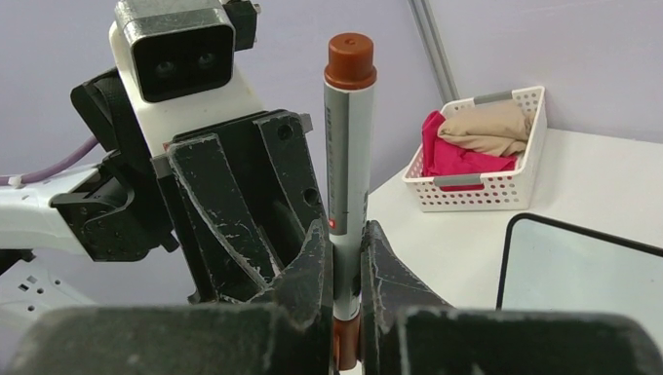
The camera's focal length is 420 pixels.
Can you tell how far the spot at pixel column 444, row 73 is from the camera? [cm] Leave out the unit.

97.2

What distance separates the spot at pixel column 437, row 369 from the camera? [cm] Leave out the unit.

3.1

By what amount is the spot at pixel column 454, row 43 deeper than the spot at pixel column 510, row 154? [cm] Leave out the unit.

20.5

